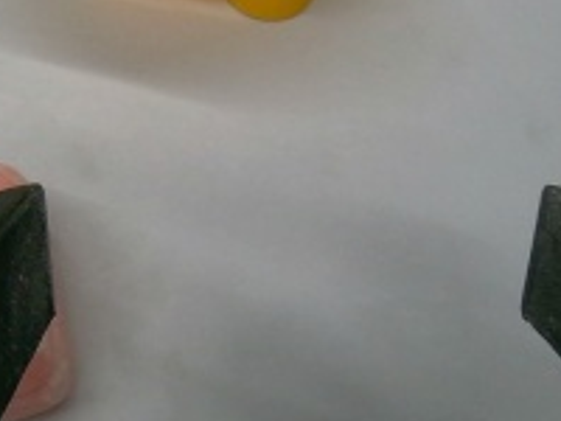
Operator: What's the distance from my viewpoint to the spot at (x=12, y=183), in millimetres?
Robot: 120 millimetres
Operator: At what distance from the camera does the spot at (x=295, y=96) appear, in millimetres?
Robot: 174 millimetres
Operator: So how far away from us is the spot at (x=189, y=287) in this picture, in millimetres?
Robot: 145 millimetres
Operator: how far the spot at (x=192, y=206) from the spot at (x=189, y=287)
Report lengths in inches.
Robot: 0.9 inches
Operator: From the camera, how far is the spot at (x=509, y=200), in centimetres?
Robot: 15.8 centimetres
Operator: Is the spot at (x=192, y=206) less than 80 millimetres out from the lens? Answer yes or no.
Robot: no
